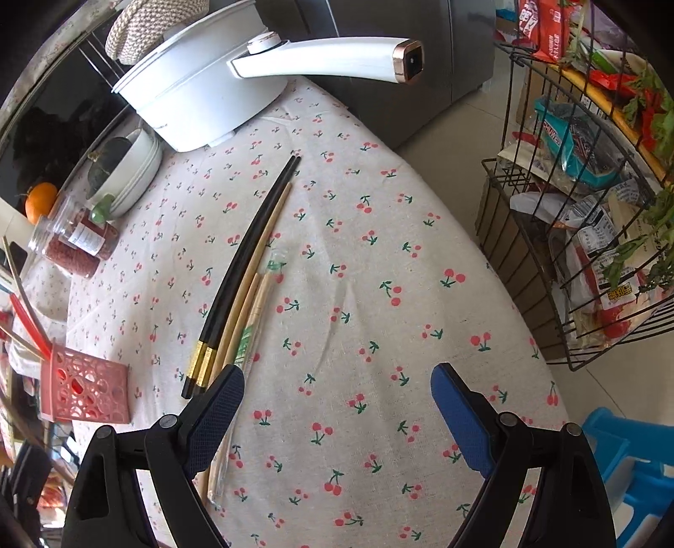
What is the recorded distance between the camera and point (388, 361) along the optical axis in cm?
15.1

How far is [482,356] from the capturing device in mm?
135

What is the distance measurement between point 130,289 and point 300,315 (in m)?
0.239

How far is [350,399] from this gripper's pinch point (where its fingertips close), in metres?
0.033

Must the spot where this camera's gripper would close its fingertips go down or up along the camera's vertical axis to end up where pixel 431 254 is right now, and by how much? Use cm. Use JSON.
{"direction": "up", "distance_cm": 6.5}

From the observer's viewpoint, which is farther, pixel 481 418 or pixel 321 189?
pixel 321 189

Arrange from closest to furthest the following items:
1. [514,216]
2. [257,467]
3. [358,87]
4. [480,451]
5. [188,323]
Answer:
[480,451] → [257,467] → [188,323] → [514,216] → [358,87]

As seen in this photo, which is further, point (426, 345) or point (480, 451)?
point (426, 345)

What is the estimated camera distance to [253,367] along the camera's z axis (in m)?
0.173

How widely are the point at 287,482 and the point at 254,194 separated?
24.9cm

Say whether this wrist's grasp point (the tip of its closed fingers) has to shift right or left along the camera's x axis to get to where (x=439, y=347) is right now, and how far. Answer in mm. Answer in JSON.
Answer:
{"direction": "right", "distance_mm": 59}

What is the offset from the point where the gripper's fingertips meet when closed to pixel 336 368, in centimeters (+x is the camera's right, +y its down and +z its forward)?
(-0.3, 0.8, 2.9)

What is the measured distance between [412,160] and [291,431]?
62.7 cm

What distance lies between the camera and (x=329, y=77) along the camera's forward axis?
336 mm

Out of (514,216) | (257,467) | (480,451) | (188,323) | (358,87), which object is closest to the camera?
(480,451)

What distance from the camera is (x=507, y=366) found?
0.424ft

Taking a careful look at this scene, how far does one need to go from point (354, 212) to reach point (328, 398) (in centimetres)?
13.7

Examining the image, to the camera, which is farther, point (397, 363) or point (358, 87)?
point (358, 87)

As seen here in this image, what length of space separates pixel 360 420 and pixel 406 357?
47mm

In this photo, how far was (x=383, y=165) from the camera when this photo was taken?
206mm

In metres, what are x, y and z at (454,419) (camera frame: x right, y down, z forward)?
(0.044, 0.047, 0.084)

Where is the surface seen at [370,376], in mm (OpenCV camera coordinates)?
(19, 48, 151)

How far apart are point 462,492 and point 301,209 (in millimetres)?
240

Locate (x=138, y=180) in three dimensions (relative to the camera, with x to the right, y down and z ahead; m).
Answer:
(-0.302, -0.175, 0.276)

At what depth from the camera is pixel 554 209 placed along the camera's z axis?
7.36 inches

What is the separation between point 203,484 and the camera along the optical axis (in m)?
0.145

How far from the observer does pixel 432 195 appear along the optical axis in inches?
7.28
